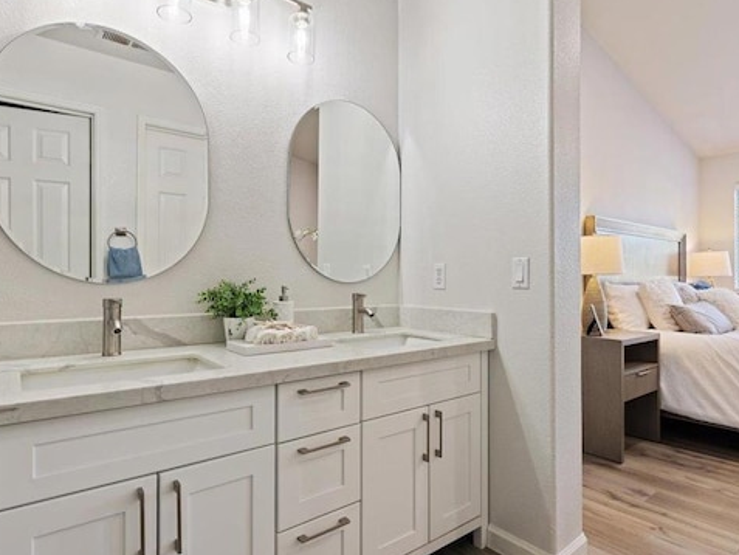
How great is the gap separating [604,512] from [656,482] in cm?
53

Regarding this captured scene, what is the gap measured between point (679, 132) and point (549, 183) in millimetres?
4206

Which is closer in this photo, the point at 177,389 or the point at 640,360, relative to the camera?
the point at 177,389

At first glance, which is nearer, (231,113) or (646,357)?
(231,113)

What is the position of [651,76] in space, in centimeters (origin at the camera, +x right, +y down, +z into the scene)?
(243, -172, 407)

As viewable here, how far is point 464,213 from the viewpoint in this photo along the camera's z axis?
208 centimetres

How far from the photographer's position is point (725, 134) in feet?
15.8

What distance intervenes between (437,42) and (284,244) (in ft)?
3.91

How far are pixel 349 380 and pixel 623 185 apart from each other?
3.48 meters

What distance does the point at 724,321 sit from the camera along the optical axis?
348 cm

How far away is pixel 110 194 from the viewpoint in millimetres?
1644

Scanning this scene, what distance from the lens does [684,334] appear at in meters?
3.22

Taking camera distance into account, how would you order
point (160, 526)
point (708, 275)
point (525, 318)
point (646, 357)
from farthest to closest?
point (708, 275) → point (646, 357) → point (525, 318) → point (160, 526)

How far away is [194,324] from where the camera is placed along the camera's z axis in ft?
5.91

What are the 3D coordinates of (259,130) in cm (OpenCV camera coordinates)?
(-46, -61, 199)

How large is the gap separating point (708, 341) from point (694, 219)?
288 centimetres

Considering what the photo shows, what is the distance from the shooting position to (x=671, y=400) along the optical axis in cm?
308

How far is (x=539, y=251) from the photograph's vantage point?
1.78m

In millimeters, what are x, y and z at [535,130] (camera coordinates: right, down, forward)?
(629, -554, 1796)

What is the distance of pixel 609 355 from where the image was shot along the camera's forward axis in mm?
2809

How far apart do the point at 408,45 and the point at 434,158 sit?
65cm

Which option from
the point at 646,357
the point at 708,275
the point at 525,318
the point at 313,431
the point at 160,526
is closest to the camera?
the point at 160,526

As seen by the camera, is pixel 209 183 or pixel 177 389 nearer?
pixel 177 389
